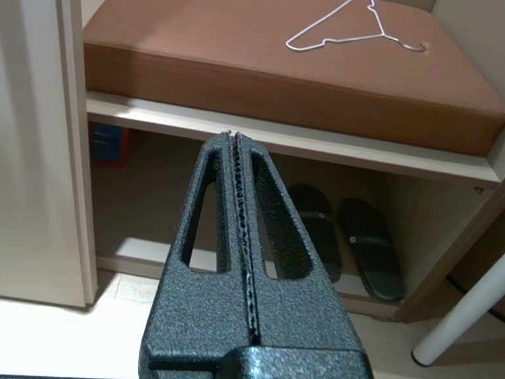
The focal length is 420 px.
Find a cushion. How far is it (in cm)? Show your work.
Location: (191, 28)
Edges: (90, 20), (492, 88)
Size in pixels = √((492 - 90)² + (88 - 20)²) = 408 px
True size ≈ 65.9 cm
Depth = focal length · true size / size in pixels = 420 · 65.9 / 408 = 67.8 cm
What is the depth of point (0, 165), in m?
0.616
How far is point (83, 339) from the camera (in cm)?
81.0
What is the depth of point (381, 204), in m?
1.022
